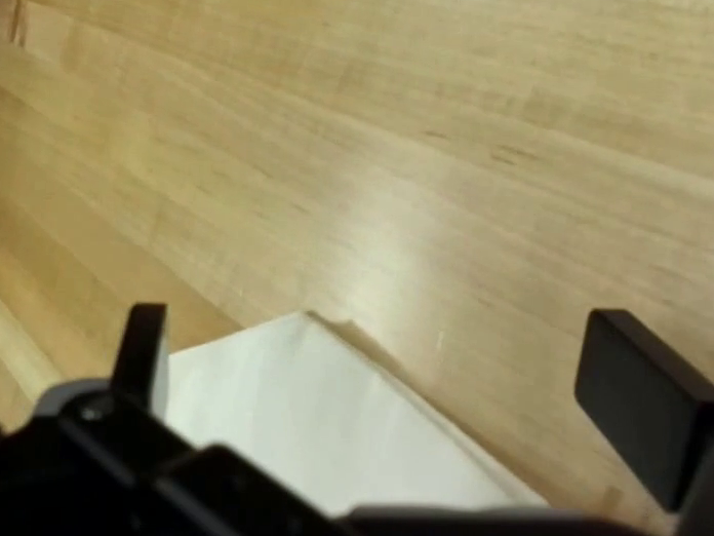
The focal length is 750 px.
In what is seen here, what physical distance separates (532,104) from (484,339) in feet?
0.20

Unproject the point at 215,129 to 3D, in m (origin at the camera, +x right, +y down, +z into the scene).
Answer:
(-0.054, -0.053, 0.285)

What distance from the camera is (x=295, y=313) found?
250mm

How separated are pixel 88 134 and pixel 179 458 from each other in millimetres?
288

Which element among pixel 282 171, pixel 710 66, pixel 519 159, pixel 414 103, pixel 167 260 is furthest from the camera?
pixel 167 260

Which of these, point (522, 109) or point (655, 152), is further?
point (522, 109)

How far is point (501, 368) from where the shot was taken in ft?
0.66

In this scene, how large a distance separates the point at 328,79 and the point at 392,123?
0.03 metres

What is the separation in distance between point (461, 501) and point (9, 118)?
0.33 metres

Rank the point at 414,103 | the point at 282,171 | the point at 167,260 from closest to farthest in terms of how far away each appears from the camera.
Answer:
the point at 414,103 → the point at 282,171 → the point at 167,260

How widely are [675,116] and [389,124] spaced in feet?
0.26

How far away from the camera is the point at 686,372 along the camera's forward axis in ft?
0.46

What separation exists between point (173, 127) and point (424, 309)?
0.470 ft

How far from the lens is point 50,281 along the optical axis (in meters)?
0.36

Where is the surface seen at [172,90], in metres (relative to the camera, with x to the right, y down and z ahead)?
(-0.077, -0.074, 0.305)

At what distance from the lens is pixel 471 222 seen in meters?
0.21

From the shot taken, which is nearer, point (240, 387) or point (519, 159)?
point (519, 159)

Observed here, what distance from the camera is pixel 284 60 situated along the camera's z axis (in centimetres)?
26.4

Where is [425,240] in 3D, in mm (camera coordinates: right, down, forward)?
(19, -8, 220)

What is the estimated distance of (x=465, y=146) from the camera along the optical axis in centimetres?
21.5

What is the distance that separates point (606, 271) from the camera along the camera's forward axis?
0.19m

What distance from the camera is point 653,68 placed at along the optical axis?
0.19 meters

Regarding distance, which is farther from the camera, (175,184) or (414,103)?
(175,184)
